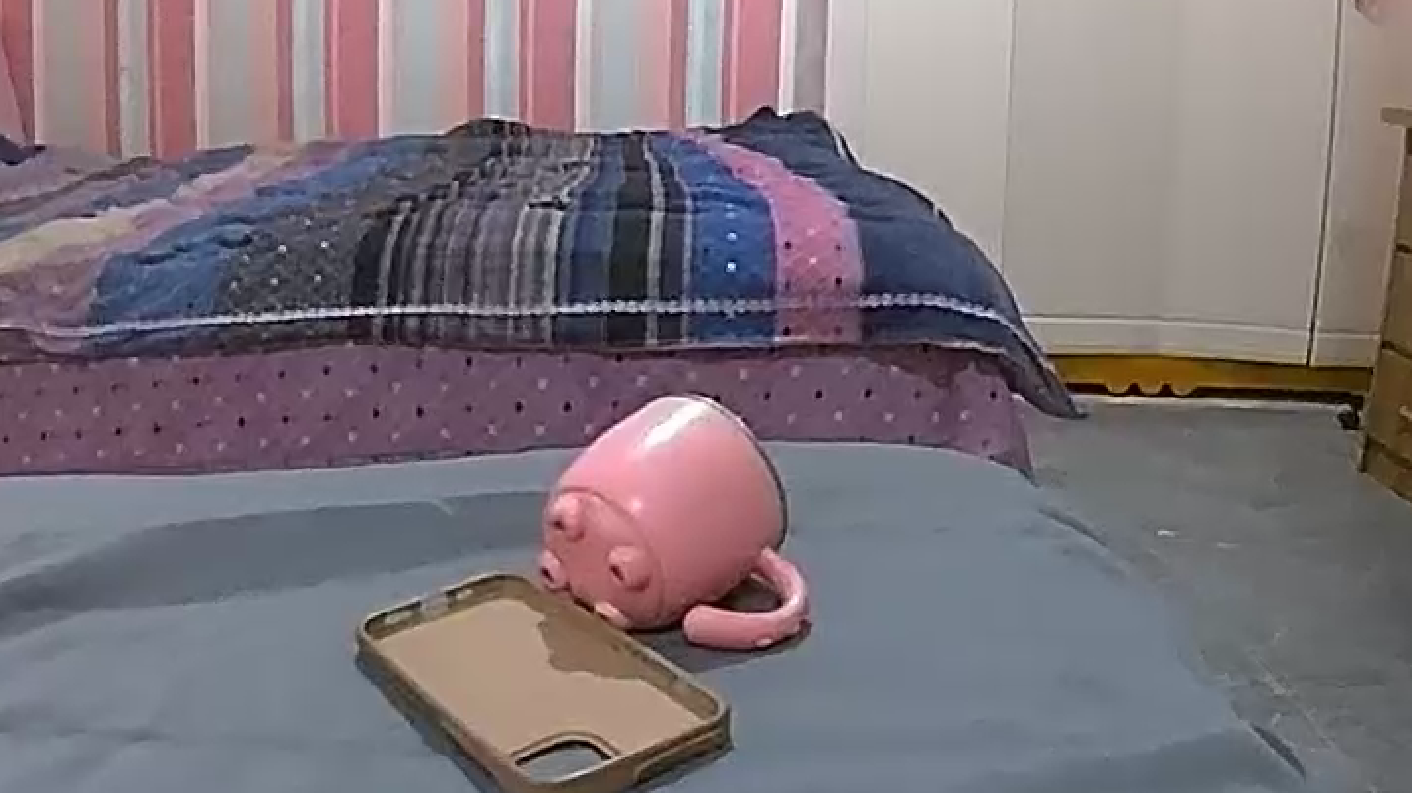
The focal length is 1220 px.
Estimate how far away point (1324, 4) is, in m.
2.452
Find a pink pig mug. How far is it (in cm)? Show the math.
Pixel: (665, 509)
Opposite edges: (554, 485), (782, 542)
Size in the image = sqrt((782 - 554)^2 + (542 - 485)^2) = 235 px
True size ≈ 8.8 cm
Distance = focal length * true size / size in the image = 1220 * 8.8 / 235 = 45.7 cm
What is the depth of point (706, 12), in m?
2.862
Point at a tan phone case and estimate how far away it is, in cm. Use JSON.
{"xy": [511, 669], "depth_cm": 40.8}
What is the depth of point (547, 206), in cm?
125.4
